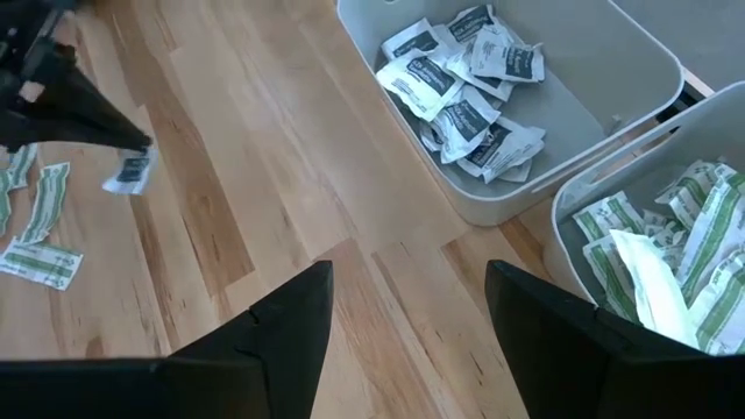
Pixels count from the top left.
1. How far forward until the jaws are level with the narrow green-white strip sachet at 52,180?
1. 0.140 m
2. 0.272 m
2
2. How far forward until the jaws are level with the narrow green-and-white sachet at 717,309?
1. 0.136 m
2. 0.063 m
2
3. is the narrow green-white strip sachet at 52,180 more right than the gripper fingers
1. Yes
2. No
2
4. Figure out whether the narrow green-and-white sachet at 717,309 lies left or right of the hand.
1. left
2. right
2
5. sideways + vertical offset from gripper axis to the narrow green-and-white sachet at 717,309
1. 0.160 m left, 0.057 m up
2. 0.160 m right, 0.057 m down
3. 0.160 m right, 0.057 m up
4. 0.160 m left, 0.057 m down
2
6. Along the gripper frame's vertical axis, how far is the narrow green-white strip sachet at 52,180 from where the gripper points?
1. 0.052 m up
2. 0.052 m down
2
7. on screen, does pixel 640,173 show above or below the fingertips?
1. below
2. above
2
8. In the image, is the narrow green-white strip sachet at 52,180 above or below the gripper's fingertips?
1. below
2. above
2
